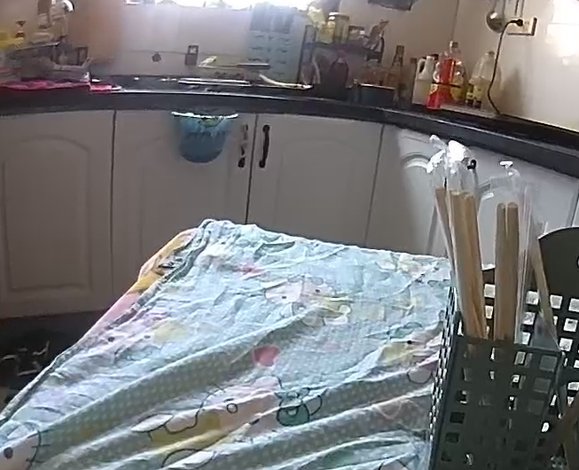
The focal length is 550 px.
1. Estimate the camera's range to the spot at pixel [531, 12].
71.6 in
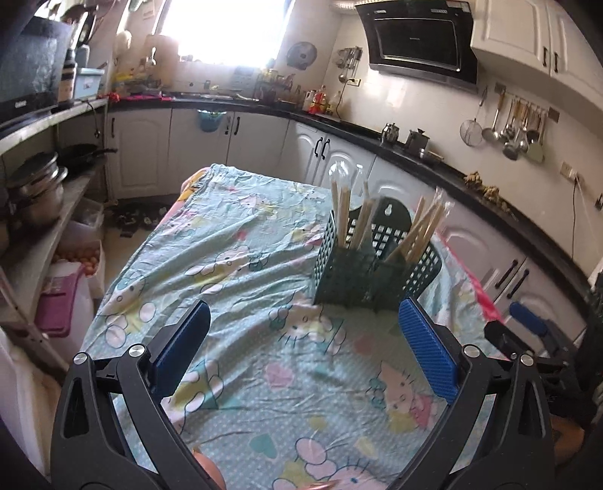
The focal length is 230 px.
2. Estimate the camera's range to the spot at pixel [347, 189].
9.1 in
